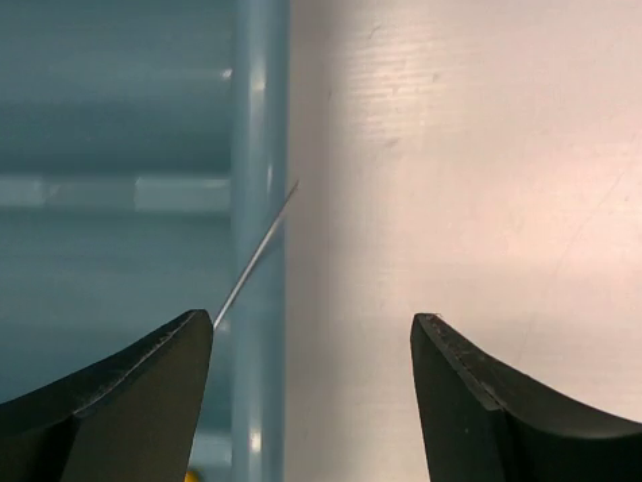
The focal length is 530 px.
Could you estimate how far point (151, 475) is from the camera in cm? 10.3 cm
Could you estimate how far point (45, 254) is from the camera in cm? 29.1 cm
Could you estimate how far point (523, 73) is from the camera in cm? 25.7 cm
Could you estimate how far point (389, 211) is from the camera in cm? 27.3 cm
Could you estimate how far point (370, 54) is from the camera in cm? 26.8 cm
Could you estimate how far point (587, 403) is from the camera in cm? 26.6 cm
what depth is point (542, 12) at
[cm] 25.3 cm
